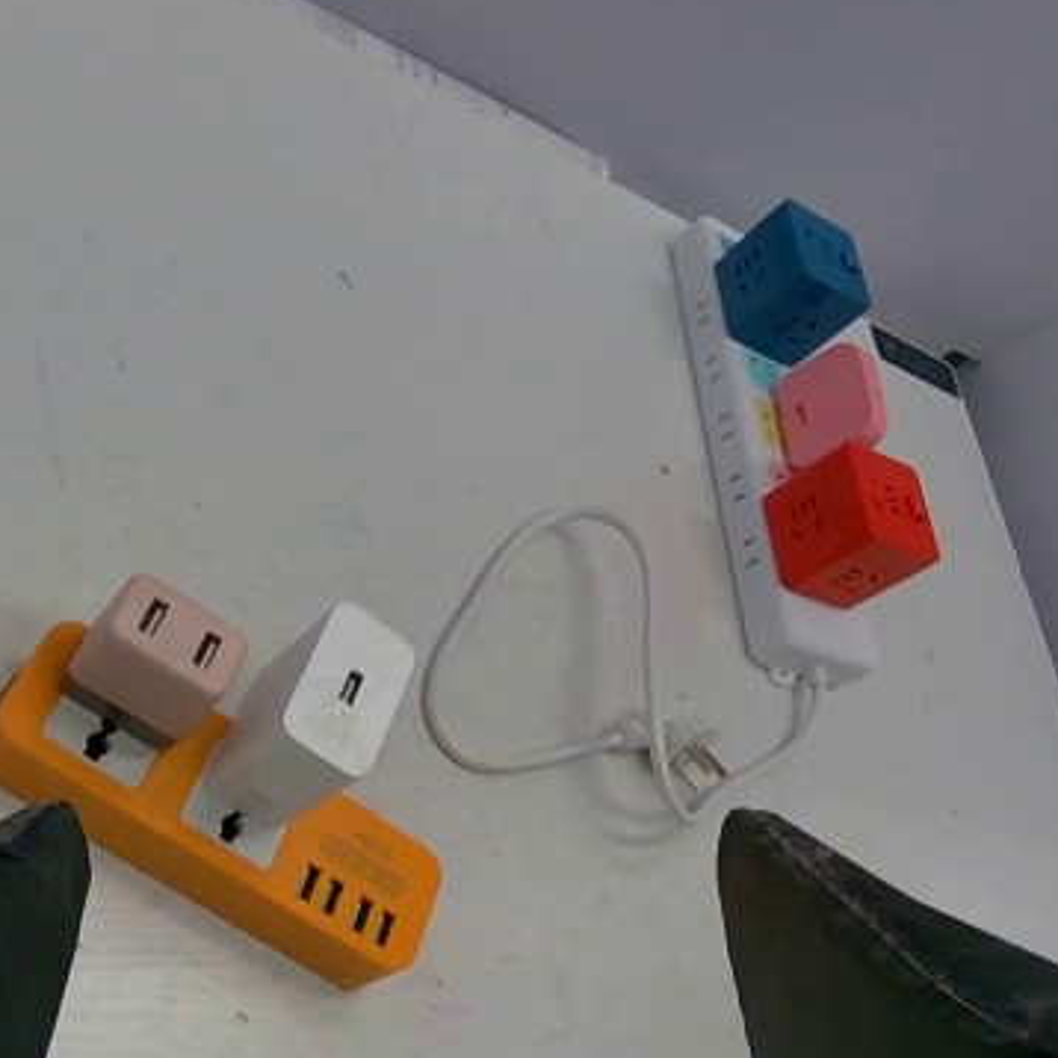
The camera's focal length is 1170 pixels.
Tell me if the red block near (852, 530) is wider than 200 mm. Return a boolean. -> False
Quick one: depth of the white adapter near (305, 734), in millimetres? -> About 334 mm
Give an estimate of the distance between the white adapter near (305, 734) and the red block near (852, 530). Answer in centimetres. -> About 35.9 cm
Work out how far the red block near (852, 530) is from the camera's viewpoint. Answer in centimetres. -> About 57.9 cm
